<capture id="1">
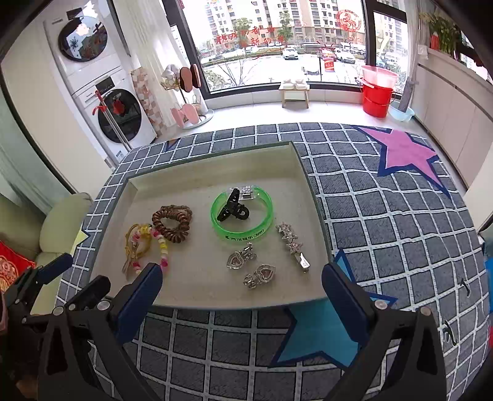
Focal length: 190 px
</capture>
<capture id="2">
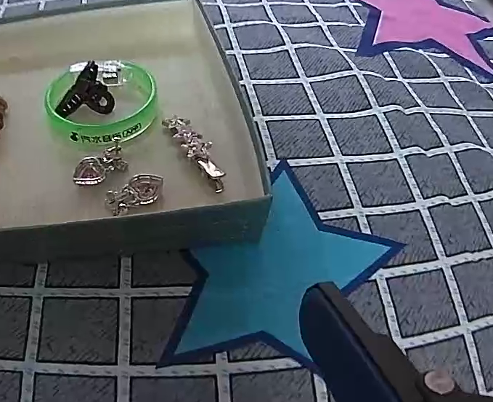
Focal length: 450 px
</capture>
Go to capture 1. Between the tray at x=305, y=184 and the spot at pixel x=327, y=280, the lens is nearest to the spot at pixel x=327, y=280.
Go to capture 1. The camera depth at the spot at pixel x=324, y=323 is 0.141 m.
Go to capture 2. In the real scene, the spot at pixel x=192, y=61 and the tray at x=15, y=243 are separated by 0.195 m, point to point.
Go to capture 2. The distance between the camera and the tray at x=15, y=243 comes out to 0.187 m.
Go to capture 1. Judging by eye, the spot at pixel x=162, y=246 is 0.208 m from the camera.
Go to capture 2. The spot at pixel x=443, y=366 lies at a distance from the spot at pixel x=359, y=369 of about 0.143 m.
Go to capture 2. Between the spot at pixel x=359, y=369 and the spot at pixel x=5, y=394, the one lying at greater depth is the spot at pixel x=5, y=394.
